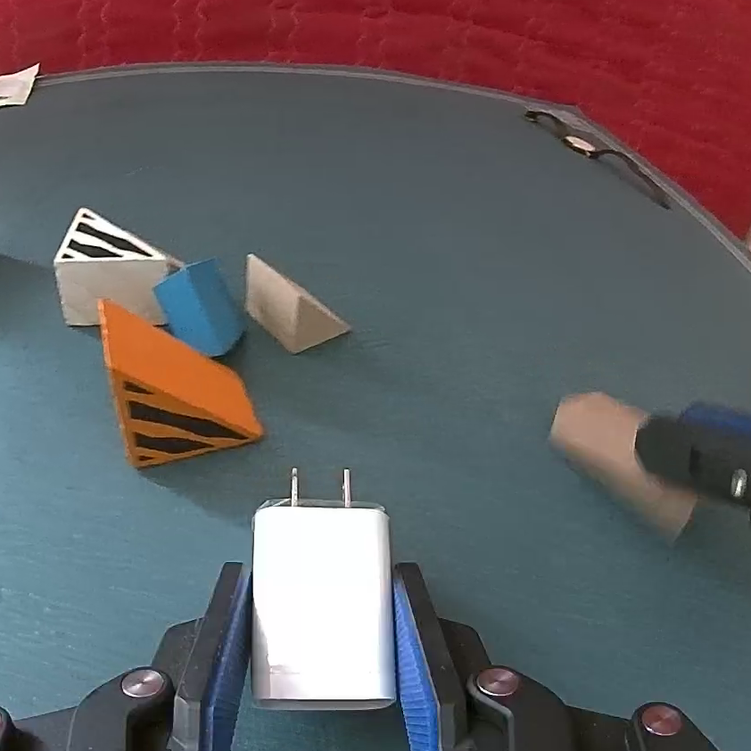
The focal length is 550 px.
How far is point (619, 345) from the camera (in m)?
0.235
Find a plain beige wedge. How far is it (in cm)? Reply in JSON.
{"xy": [292, 317], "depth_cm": 18.4}
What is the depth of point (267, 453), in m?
0.167
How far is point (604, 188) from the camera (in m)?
0.379
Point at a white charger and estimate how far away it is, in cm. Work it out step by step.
Position in the image: (324, 606)
Edges: (251, 589), (392, 589)
Apparent size = 392 - 251 = 141 px
Actual size: about 2.9 cm
Distance from the camera = focal length * actual size / apparent size = 550 * 2.9 / 141 = 11.3 cm
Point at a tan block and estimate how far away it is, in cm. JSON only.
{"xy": [609, 455], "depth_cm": 16.3}
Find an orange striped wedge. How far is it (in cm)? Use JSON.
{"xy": [181, 397], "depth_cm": 14.3}
